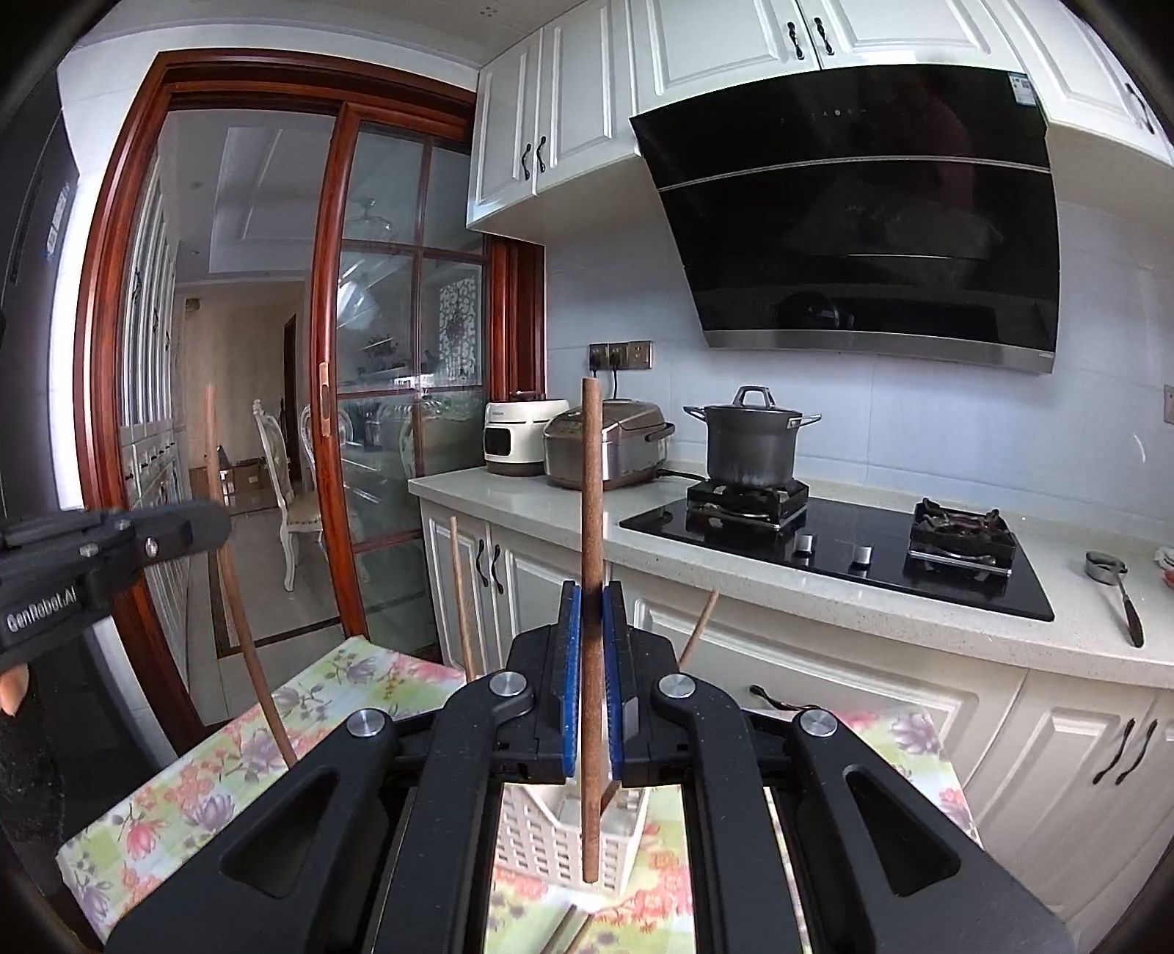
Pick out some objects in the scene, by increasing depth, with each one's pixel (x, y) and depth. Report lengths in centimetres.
1. white plastic basket: [539, 835], 23.4 cm
2. black gas stove: [964, 558], 57.2 cm
3. black cooking pot: [748, 446], 83.8 cm
4. silver rice cooker: [636, 434], 115.4 cm
5. silver rice cooker: [513, 437], 130.8 cm
6. white dining chair: [300, 513], 225.2 cm

